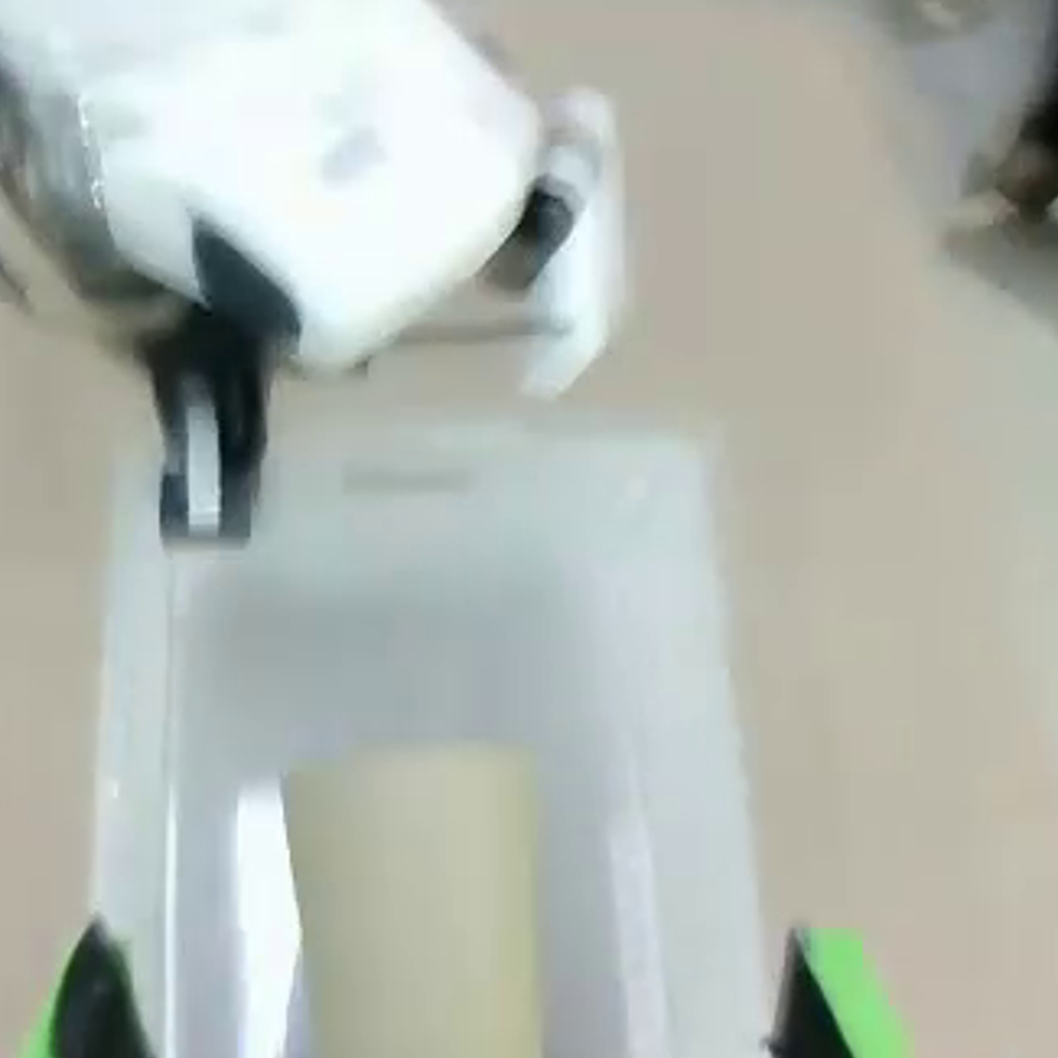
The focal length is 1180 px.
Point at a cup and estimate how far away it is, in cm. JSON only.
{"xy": [418, 988], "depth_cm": 30.8}
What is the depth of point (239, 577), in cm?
47.5
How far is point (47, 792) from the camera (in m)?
0.44
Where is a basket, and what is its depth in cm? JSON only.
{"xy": [141, 760], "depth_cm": 44.4}
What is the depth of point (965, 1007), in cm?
42.3
